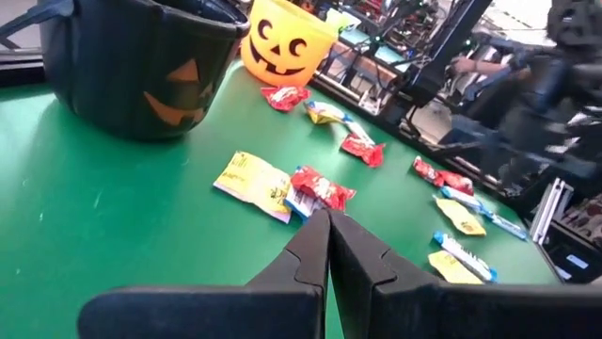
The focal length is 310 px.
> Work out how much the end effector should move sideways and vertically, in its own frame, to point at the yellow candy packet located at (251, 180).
0.065 m left, 0.062 m down
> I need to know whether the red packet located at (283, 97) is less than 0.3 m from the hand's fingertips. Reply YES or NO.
NO
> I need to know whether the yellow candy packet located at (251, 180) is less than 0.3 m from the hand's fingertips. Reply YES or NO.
YES
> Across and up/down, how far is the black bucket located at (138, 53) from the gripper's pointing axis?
0.134 m left, 0.062 m up
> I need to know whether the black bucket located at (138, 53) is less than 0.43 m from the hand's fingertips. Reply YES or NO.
YES
